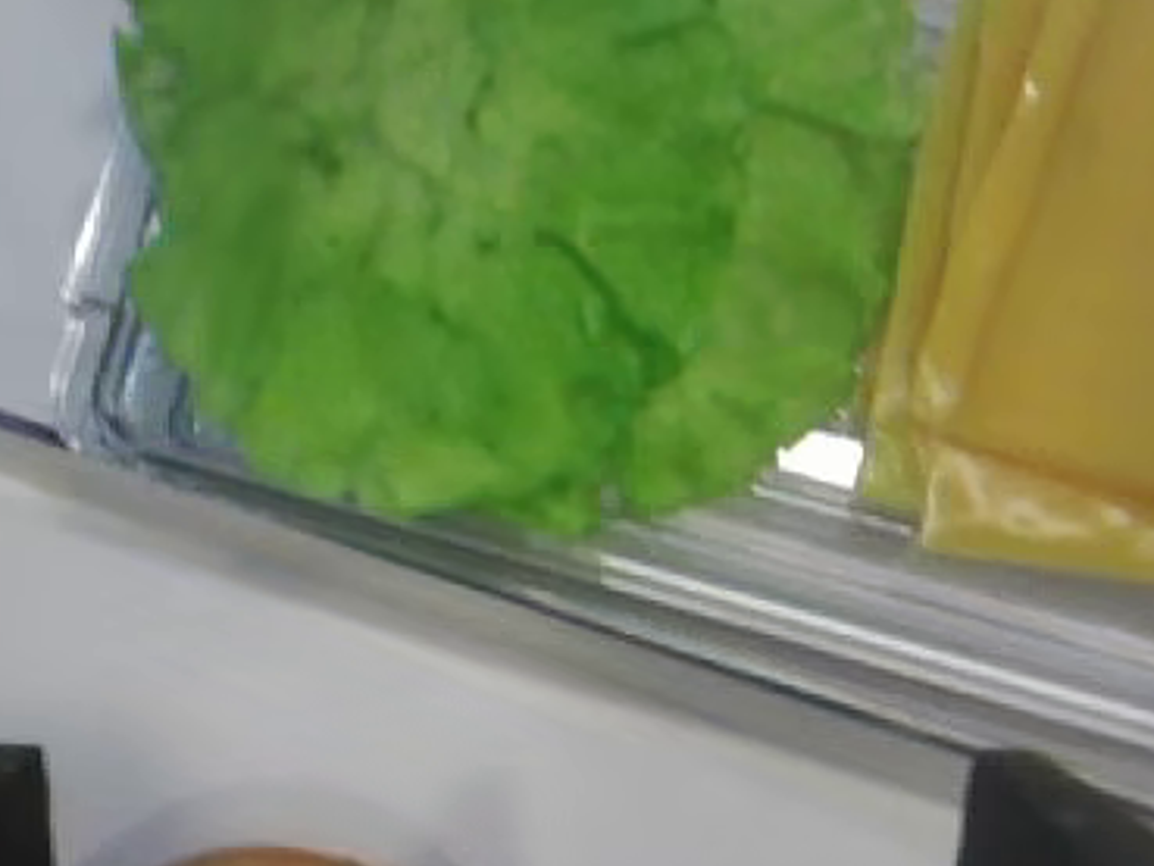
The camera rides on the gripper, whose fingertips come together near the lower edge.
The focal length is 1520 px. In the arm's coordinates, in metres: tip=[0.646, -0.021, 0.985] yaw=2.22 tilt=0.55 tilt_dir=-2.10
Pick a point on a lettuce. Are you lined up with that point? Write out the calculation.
Lettuce: at (523, 135)
Where the gripper would land: (684, 799)
Offset right in the image ≈ -0.019 m
Offset up in the image ≈ 0.100 m
Image right, in the arm's axes = (cos(yaw), sin(yaw)) = (cos(2.22), sin(2.22)) = (-0.605, 0.797)
Image up, in the arm's axes = (-sin(yaw), cos(yaw)) = (-0.797, -0.605)
Move = offset right × image right + offset up × image up = -0.019 × (-0.605, 0.797) + 0.100 × (-0.797, -0.605) = (-0.068, -0.076) m
Goal = tip + move = (0.646, -0.021) + (-0.068, -0.076) = (0.578, -0.097) m
Distance to move = √((-0.068)² + (-0.076)²) = 0.102 m
Lined up (within 0.02 m)? 0.102 ≥ 0.02, so no
